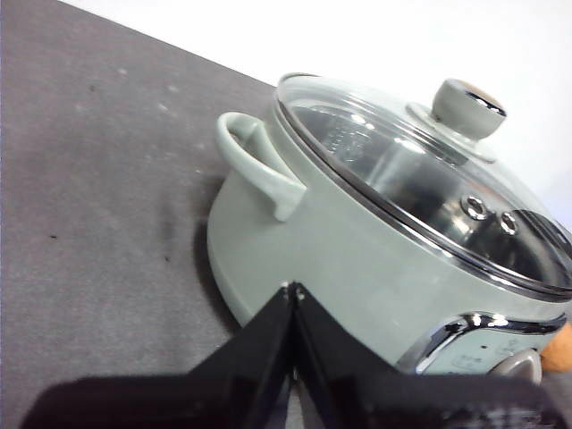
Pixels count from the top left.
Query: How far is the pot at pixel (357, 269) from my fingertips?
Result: roughly 7.2 centimetres
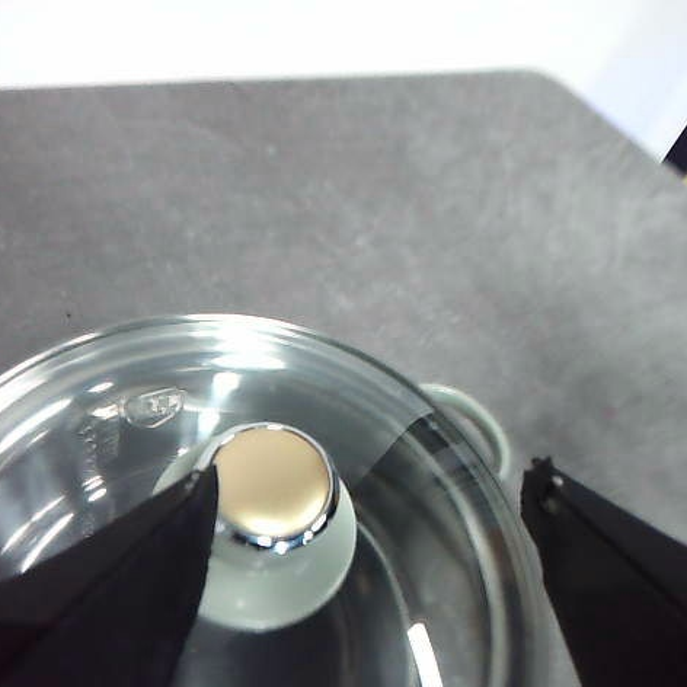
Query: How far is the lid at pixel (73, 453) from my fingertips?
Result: roughly 20.3 centimetres
